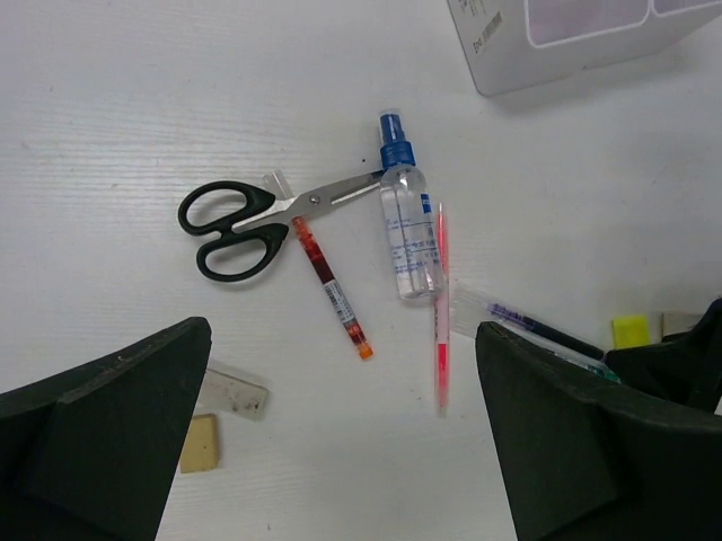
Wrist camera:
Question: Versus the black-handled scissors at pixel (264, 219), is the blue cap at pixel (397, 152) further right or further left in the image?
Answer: Right.

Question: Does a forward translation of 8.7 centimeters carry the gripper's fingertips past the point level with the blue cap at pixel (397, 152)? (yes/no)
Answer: No.

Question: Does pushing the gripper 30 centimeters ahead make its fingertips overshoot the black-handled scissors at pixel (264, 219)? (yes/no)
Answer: Yes.

